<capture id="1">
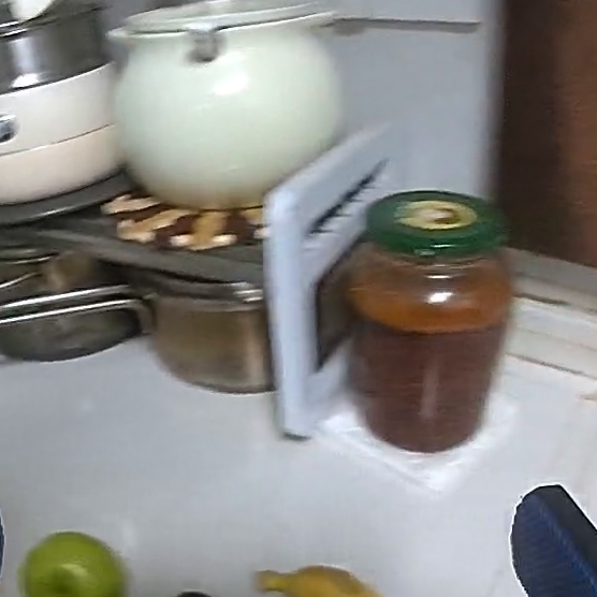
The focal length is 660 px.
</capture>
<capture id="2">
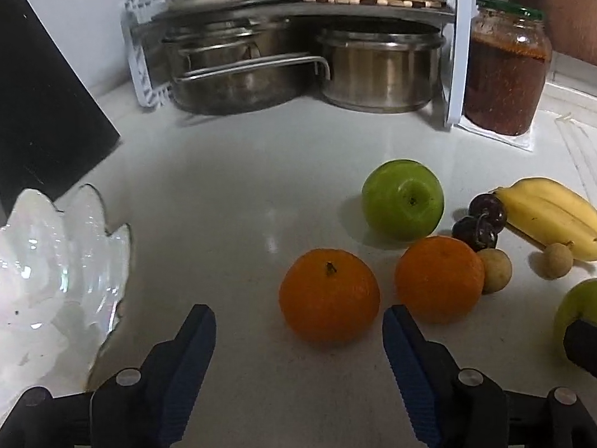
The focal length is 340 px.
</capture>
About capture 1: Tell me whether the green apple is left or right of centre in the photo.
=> left
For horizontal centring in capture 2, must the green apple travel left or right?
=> left
